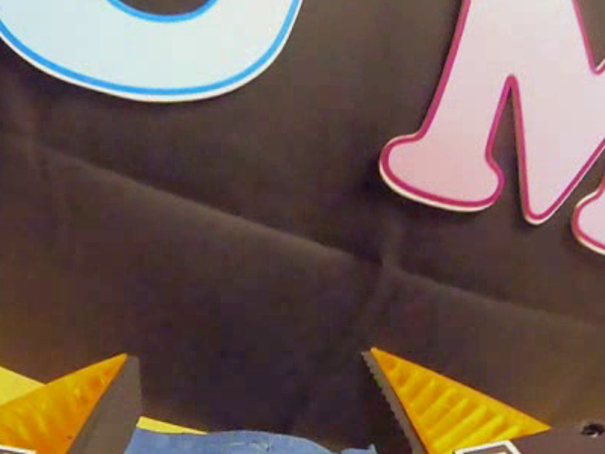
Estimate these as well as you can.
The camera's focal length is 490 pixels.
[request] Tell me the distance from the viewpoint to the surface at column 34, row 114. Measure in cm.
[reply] 31.2 centimetres from the camera.
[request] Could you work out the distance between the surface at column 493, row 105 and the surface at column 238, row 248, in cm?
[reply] My estimate is 23.3 centimetres.
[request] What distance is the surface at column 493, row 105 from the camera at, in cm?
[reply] Looks like 34.4 centimetres.
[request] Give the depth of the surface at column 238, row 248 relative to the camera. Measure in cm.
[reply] The camera is 35.9 centimetres from the surface at column 238, row 248.
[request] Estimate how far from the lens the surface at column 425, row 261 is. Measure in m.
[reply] Around 0.378 metres.
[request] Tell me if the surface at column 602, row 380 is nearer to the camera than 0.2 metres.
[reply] no
